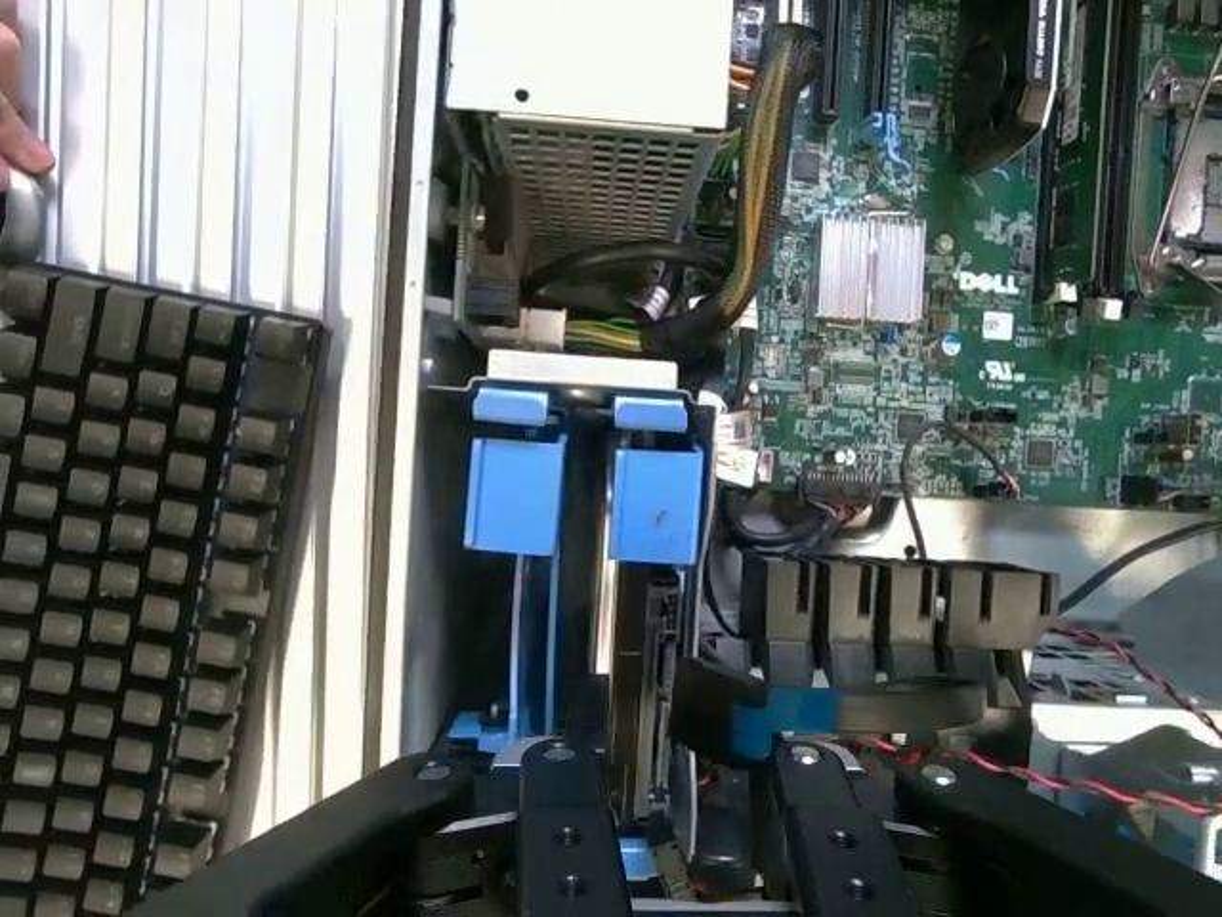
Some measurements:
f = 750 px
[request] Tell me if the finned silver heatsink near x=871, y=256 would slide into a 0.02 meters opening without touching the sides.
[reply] no
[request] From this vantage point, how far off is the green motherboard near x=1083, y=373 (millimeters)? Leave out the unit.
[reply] 324
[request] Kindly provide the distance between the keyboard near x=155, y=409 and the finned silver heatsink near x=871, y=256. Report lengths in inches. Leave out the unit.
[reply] 11.7
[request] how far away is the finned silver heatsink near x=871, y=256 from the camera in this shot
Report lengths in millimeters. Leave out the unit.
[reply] 309
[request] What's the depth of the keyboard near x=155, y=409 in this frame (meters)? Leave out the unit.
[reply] 0.297
